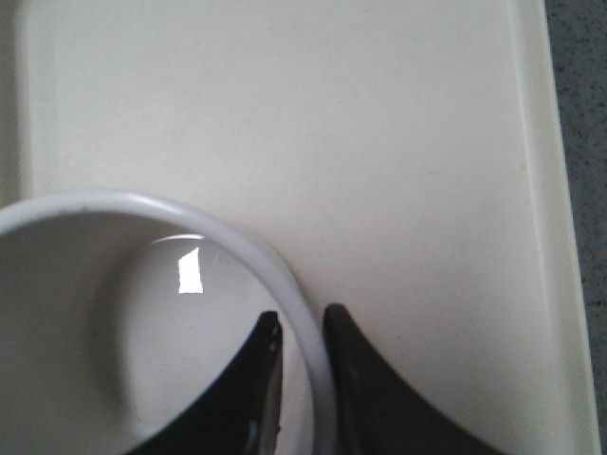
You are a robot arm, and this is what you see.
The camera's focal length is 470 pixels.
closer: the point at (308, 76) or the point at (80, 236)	The point at (80, 236).
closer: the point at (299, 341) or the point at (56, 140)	The point at (299, 341).
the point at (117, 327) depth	176 millimeters.
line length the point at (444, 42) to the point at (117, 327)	176 millimeters.
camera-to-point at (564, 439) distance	189 millimeters.
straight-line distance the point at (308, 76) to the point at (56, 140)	103 millimeters.
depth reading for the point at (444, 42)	200 millimeters.
